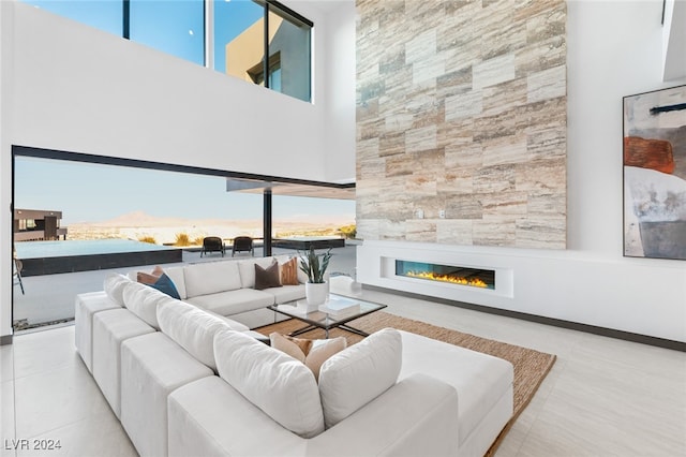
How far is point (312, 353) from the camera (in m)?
1.455
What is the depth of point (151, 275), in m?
3.332
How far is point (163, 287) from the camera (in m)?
3.199
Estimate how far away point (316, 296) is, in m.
3.342
